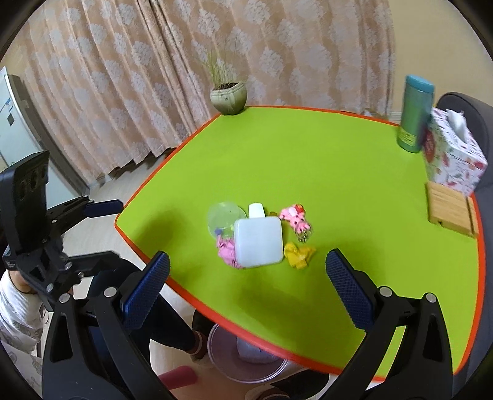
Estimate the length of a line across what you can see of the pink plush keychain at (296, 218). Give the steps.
Real span: about 4.8 cm
Endpoints: (287, 207), (310, 234)
Apparent span = sqrt((310 - 287)^2 + (234 - 207)^2) = 35 px
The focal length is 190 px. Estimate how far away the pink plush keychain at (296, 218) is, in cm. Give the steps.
Distance = focal length * real span / apparent span = 190 * 4.8 / 35 = 26.1 cm
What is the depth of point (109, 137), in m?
1.135
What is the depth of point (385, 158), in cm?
28.5
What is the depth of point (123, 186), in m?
1.414
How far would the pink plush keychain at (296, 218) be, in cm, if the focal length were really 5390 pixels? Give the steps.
Distance = focal length * real span / apparent span = 5390 * 4.8 / 35 = 739.2 cm
